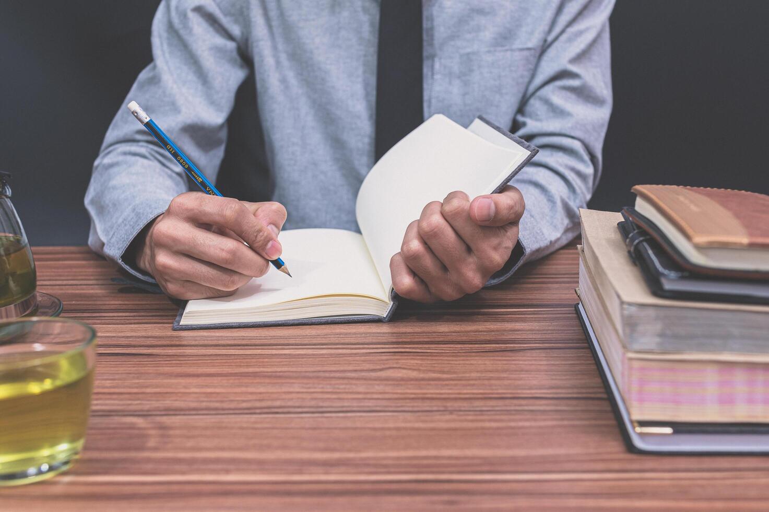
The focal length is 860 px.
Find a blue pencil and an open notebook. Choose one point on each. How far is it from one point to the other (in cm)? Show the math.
Blue pencil: at (185, 163), depth ~ 62.6 cm
Open notebook: at (383, 225), depth ~ 64.4 cm
Difference across the image ~ 15.0 cm
Depth difference = 64.4 - 62.6 = 1.8 cm
Distance = sqrt(difference across the image**2 + depth difference**2) = sqrt(15.0**2 + 1.8**2) = 15.1 cm
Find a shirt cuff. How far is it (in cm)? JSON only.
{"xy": [131, 232], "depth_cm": 64.3}
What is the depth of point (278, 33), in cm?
86.7
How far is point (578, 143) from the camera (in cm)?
79.3
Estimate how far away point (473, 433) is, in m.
0.453
